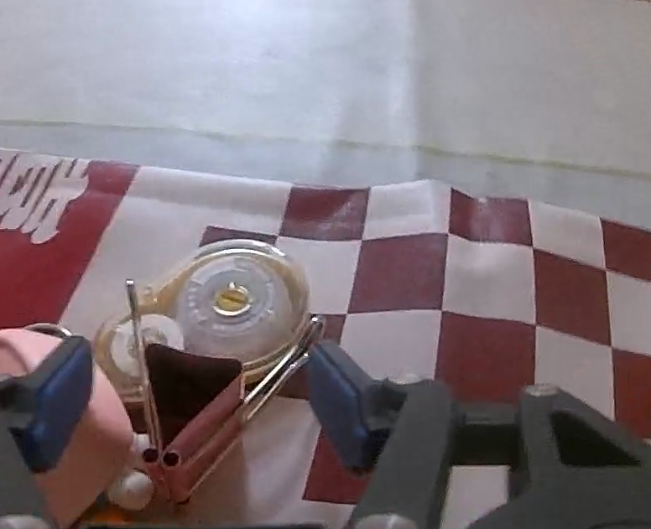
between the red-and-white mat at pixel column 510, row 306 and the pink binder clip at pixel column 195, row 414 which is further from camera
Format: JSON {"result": "red-and-white mat"}
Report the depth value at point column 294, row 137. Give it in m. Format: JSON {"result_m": 0.268}
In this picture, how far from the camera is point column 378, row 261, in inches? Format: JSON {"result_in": 8.5}
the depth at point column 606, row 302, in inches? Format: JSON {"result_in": 8.2}
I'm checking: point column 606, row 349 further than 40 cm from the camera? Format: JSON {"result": false}
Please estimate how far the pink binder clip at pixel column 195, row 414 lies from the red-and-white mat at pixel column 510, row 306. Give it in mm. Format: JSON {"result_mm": 109}
